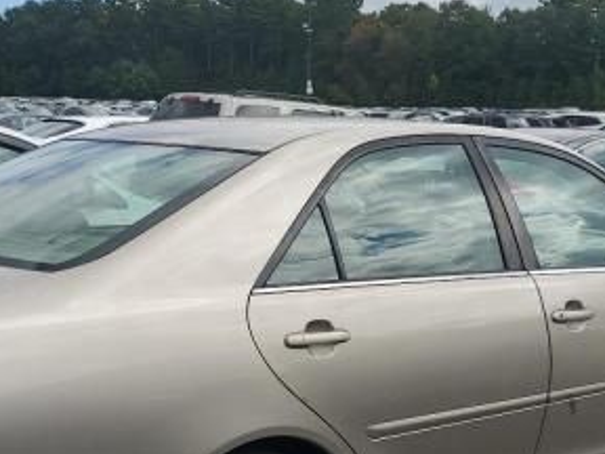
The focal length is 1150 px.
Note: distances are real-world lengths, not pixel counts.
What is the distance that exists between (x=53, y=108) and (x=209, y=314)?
154 feet

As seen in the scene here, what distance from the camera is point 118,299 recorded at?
284 cm

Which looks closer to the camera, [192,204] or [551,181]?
[192,204]

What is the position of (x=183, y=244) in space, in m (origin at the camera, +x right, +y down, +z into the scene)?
(-0.31, 0.05, 3.05)

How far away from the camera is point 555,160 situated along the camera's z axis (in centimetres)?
428

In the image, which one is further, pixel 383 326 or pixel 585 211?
pixel 585 211

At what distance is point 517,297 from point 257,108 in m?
8.43

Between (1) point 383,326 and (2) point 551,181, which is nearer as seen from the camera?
(1) point 383,326

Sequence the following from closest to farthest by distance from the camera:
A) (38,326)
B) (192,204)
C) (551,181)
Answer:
(38,326) < (192,204) < (551,181)

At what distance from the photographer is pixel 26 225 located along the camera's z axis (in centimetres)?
335

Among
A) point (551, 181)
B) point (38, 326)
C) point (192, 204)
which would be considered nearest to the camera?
point (38, 326)

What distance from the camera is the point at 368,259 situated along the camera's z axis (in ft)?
11.3

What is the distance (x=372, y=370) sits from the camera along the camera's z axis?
3241 mm

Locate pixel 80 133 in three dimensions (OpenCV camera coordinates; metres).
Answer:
(-0.84, -0.35, 4.37)

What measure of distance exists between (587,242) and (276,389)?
5.40ft

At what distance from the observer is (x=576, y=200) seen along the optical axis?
4.27 meters

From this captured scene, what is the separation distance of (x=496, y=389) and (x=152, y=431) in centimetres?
130

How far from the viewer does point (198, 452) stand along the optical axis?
9.19 ft

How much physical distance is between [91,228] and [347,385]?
0.83 m

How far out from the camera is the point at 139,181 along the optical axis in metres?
3.45

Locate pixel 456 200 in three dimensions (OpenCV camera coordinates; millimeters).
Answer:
(506, -84, 3841)

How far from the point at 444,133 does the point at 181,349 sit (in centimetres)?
149

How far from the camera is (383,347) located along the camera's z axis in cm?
329
